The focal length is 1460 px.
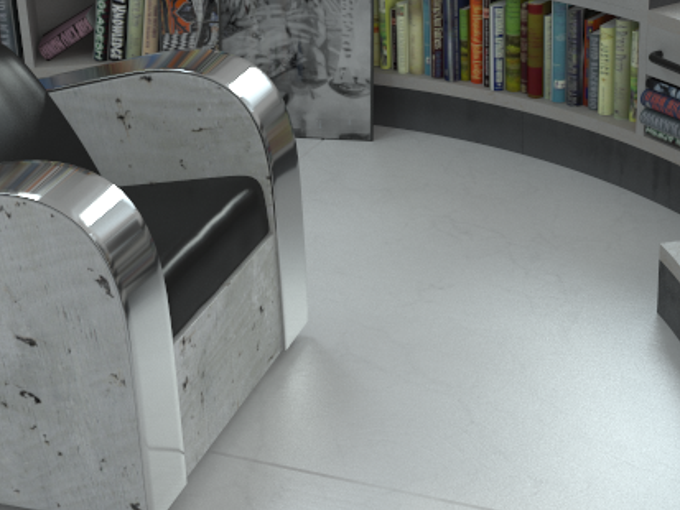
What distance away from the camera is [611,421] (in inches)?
115

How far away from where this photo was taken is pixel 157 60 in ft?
10.0

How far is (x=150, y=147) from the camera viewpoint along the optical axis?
3.06 meters

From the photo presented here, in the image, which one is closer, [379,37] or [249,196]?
[249,196]

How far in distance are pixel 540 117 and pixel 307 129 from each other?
0.74m

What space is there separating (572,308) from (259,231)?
2.65 feet

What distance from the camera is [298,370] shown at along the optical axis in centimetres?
316

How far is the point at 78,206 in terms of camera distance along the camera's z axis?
241cm

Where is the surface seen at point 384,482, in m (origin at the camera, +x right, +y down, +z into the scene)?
(0.08, 0.43, 2.76)

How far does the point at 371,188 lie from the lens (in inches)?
160

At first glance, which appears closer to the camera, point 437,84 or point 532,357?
point 532,357

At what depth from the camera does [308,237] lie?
3.79m

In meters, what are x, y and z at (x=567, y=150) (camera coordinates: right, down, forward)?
(0.65, -0.30, 4.12)

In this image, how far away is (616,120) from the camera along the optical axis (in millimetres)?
3977

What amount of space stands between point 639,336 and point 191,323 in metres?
1.07

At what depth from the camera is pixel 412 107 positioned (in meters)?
4.44

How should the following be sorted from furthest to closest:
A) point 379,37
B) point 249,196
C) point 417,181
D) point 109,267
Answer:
point 379,37 > point 417,181 > point 249,196 > point 109,267

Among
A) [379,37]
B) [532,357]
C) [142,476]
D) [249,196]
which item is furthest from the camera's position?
[379,37]

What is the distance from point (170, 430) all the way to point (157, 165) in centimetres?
68

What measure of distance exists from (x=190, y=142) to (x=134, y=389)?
0.72 m

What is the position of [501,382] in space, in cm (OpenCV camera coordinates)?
(34, 27, 307)

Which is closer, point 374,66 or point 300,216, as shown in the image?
point 300,216

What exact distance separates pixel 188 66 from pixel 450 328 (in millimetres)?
848
